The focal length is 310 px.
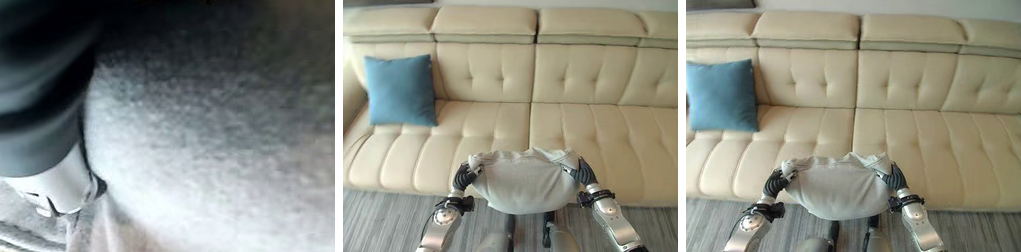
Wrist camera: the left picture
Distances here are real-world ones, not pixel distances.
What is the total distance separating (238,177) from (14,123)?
0.172 ft

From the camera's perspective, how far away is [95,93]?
0.252ft

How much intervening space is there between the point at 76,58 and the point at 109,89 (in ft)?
0.044

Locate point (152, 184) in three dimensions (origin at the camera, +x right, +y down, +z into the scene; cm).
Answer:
(-0.4, 1.5, 8.0)

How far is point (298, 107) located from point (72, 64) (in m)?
0.047

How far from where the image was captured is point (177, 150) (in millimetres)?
76

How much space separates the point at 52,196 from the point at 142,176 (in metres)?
0.028

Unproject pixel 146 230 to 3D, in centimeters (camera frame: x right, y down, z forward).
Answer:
(-0.5, 2.9, 8.5)

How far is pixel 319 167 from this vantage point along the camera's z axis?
72 millimetres

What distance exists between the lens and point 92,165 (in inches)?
3.38

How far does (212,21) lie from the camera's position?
2.85 inches

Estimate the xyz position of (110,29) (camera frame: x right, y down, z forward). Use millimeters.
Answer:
(-13, -23, 75)

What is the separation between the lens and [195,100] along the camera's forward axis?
0.239 ft

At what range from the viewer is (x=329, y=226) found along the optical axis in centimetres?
7.2

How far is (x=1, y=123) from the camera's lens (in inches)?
2.63

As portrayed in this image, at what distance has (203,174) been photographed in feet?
0.248

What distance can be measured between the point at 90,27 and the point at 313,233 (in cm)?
6.4
